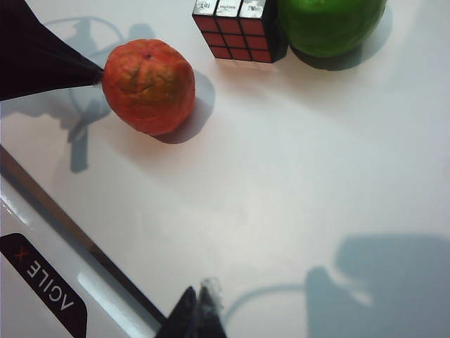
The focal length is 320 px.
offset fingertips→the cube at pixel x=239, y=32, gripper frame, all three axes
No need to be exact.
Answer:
Right by 0in, up by 2in and forward by 8in
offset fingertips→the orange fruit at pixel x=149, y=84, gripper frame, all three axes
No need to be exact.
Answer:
Left by 2in, up by 0in and forward by 7in
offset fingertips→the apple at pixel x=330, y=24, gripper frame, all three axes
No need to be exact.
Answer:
Right by 3in, up by 2in and forward by 7in
